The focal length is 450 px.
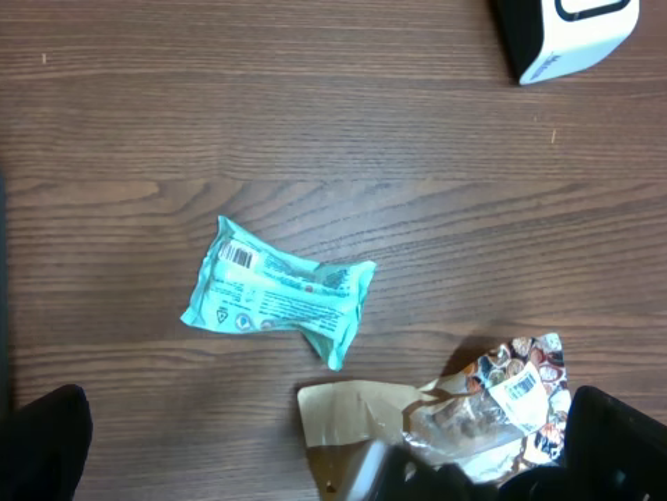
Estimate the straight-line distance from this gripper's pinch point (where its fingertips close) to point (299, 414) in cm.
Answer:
27.7

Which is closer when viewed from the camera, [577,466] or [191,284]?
[577,466]

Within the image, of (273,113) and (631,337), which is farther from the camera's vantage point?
(631,337)

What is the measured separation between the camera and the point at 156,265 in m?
0.34

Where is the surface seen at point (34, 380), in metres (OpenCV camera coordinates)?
(-0.219, 0.095, 0.322)

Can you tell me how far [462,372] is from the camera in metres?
0.35

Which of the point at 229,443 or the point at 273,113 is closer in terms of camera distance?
the point at 229,443

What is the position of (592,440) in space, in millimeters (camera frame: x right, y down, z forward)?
(48, 35, 83)

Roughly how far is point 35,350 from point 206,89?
0.776 ft

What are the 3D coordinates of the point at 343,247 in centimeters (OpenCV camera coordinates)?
(0.8, -0.3, 37.1)

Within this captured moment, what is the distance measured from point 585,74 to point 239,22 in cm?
32.0

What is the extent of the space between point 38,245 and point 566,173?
0.45m

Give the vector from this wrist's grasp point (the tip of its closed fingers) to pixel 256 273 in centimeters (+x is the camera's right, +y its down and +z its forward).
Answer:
(-5.3, -1.7, 23.2)

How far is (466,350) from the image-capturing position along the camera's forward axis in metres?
0.38

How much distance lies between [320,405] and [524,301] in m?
0.20

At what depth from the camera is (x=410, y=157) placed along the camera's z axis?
1.272 feet

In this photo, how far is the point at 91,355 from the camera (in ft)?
1.08

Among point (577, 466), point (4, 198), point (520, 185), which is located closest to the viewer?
point (577, 466)

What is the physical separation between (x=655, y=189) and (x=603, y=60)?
0.433 feet

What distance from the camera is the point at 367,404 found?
1.189 feet

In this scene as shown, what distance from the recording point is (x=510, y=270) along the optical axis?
15.61 inches

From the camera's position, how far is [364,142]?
381 mm

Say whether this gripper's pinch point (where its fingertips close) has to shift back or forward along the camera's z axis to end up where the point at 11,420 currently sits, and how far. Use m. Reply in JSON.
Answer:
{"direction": "back", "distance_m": 0.022}

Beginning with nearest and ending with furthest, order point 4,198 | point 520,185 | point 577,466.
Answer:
point 577,466 → point 4,198 → point 520,185

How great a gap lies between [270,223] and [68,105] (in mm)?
179

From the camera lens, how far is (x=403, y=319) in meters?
0.38

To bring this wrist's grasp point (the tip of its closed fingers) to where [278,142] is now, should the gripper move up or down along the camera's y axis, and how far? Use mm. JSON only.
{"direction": "up", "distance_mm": 122}
